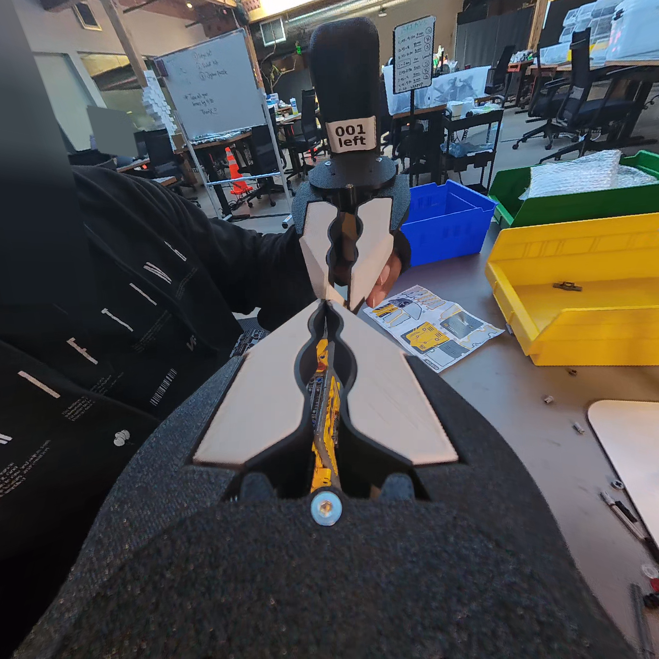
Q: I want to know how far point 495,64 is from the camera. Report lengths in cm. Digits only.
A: 498.0
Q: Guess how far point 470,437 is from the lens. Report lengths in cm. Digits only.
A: 6.9
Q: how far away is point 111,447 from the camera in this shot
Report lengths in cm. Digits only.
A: 26.4
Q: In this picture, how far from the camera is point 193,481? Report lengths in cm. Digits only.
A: 5.9
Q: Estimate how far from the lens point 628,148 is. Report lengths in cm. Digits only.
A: 288.8
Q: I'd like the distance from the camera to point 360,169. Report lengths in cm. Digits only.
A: 22.8
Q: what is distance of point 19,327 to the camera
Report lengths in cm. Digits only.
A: 23.7
